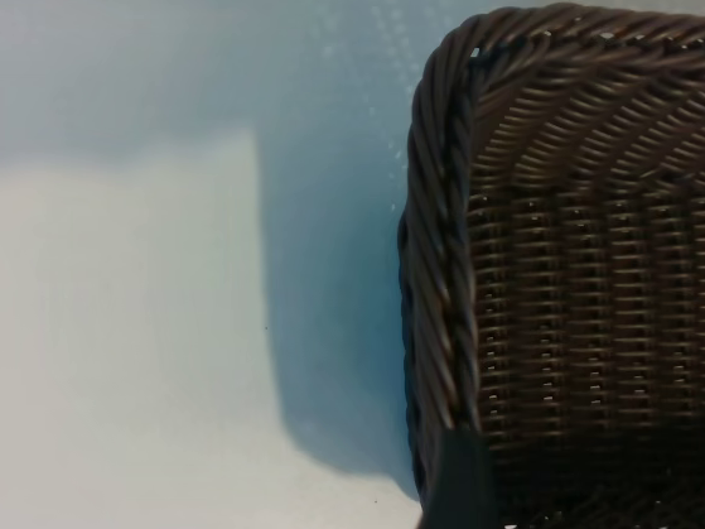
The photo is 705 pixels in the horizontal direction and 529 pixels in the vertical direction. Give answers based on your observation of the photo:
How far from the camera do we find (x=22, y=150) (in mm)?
196

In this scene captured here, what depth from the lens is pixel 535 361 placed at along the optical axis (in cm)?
22.5

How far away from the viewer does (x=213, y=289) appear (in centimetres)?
21.1

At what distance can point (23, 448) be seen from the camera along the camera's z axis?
0.19 meters

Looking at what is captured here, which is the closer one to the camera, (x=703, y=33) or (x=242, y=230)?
(x=703, y=33)

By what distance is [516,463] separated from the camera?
0.23 m

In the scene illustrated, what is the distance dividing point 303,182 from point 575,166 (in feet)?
0.30

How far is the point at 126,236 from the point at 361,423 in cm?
9.8

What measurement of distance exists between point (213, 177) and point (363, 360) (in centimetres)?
7.9

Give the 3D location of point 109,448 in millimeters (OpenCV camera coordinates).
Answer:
(-73, 55, 201)

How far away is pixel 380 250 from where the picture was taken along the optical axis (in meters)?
0.23

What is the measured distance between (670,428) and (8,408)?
0.724 feet

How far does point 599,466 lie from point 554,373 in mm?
38

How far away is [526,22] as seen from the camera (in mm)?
156

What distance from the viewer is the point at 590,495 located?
0.23 m

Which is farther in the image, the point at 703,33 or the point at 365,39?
the point at 365,39

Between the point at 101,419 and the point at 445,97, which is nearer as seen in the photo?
the point at 445,97

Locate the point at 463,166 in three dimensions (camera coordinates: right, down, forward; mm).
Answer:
(26, -23, 154)

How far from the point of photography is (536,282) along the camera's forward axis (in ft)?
0.74

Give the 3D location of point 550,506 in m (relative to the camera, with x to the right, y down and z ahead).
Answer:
(0.069, 0.084, 0.227)

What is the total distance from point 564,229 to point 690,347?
68 millimetres
